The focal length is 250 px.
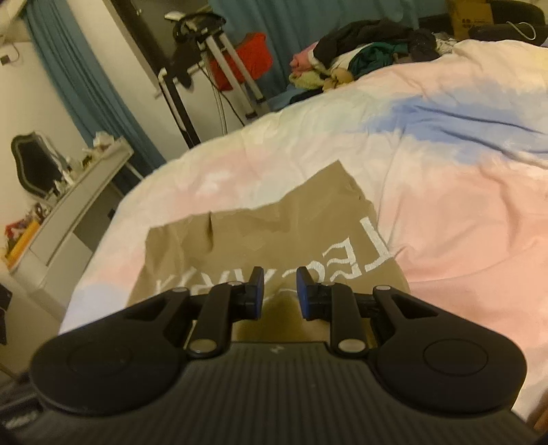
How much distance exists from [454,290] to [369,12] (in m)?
1.560

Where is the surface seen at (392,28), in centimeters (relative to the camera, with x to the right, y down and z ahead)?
(49.2, -82.6, 77.5)

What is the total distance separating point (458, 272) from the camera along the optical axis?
15.2 cm

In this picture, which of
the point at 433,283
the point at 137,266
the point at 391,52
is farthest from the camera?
the point at 391,52

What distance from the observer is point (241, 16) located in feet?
3.716

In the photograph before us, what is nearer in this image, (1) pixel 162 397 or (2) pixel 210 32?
(1) pixel 162 397

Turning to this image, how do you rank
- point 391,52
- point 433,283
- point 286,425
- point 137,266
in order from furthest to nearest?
point 391,52 > point 137,266 > point 433,283 > point 286,425

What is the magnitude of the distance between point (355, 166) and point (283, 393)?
274mm

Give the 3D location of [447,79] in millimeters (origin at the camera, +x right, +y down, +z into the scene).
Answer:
(305, -255, 331)

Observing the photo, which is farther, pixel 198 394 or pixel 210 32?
pixel 210 32

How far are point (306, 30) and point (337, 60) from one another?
1.634 ft

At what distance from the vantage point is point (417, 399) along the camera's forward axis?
0.038m

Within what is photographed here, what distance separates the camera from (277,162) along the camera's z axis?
370 mm

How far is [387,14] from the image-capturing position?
3.254 ft

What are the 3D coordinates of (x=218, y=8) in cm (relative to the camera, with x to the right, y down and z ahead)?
(-36.1, -126.5, 108.6)

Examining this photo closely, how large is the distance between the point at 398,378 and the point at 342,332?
0.070 feet

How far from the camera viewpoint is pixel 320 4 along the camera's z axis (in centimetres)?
103.4

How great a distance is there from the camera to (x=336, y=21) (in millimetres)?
1091

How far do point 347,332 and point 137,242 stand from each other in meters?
0.435

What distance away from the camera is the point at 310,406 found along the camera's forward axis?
40 mm

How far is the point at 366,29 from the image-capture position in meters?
0.815

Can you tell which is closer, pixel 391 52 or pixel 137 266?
pixel 137 266
